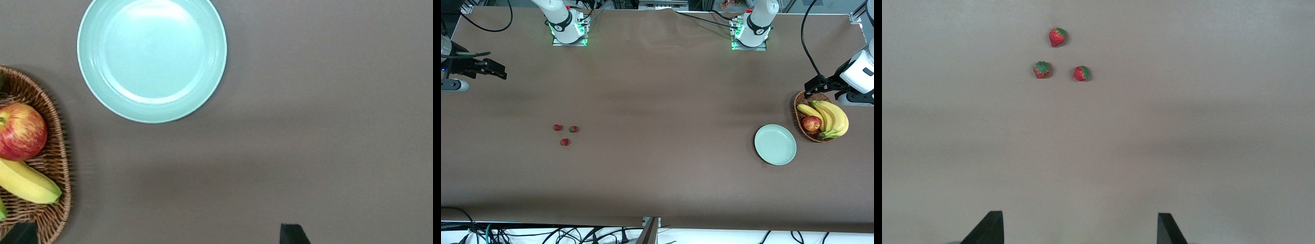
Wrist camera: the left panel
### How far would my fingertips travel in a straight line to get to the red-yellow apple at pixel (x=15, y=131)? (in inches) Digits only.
15.9

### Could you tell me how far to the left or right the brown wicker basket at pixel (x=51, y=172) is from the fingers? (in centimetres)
17.9 to the left

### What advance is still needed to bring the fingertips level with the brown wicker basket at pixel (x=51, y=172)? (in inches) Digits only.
15.7

